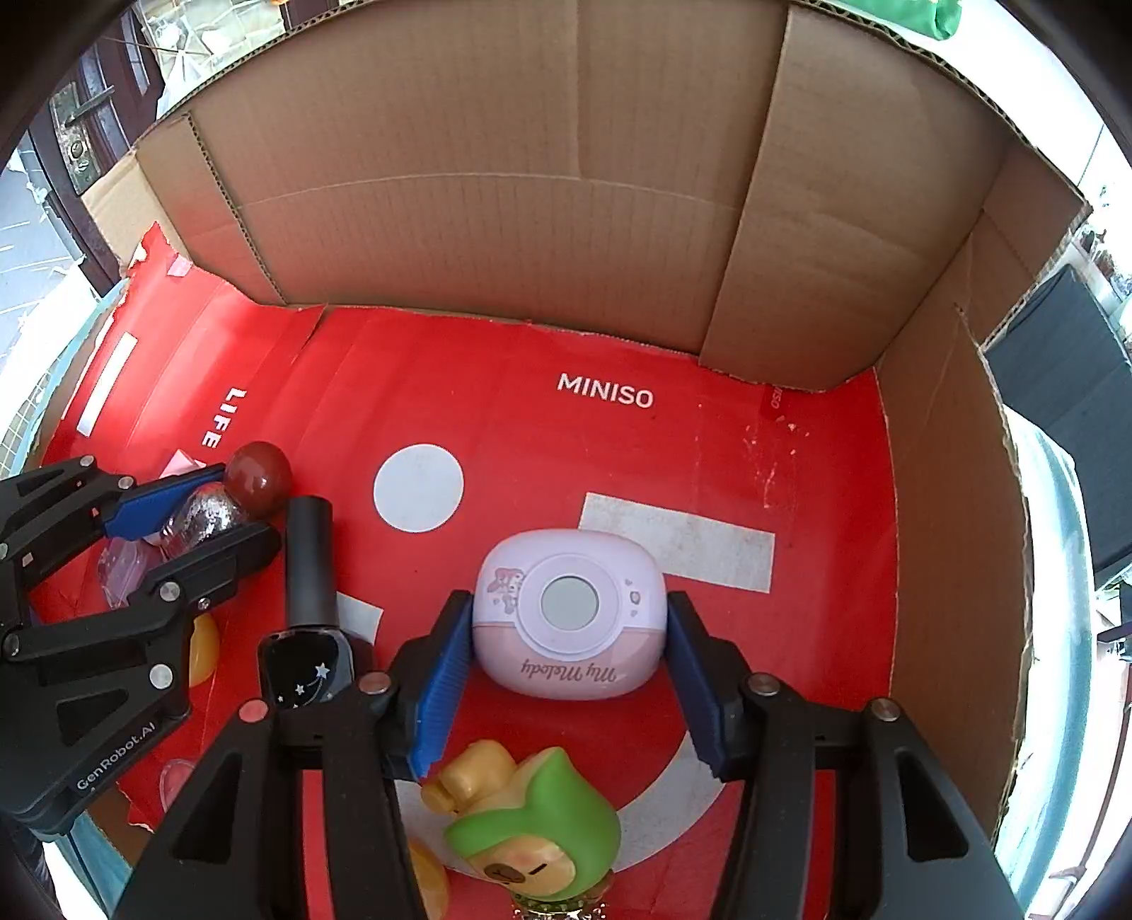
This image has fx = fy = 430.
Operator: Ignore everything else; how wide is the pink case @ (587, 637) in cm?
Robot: 4.8 centimetres.
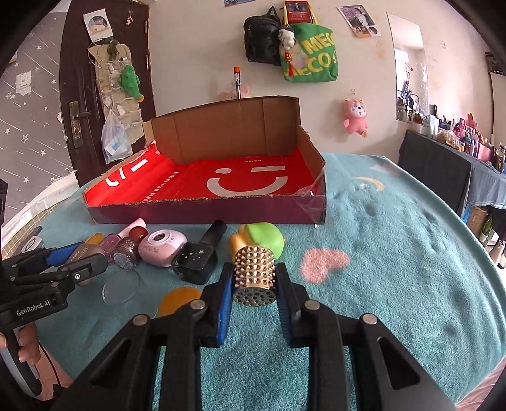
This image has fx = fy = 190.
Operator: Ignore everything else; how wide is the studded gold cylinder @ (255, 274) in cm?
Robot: 2.2 centimetres.
